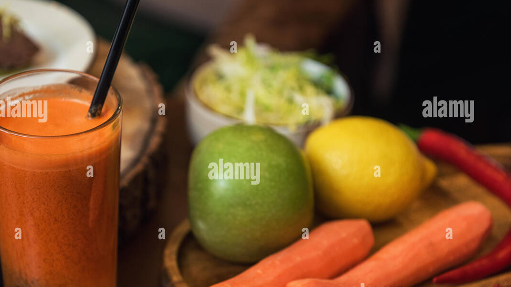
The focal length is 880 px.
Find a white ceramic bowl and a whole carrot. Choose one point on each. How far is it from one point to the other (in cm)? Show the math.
White ceramic bowl: pixel (217, 120), depth: about 59.7 cm
Whole carrot: pixel (398, 260), depth: about 51.1 cm
Gap in the image plane: about 13.9 cm
Depth gap = 59.7 - 51.1 = 8.6 cm
Total distance = sqrt(gap in the image plane^2 + depth gap^2) = sqrt(13.9^2 + 8.6^2) = 16.3 cm
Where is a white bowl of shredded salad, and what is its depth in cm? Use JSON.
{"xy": [264, 91], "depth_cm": 63.2}
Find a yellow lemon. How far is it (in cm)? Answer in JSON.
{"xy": [366, 168], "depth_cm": 53.9}
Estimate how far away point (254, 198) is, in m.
0.501
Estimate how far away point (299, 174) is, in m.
0.514
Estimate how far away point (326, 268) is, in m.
0.510
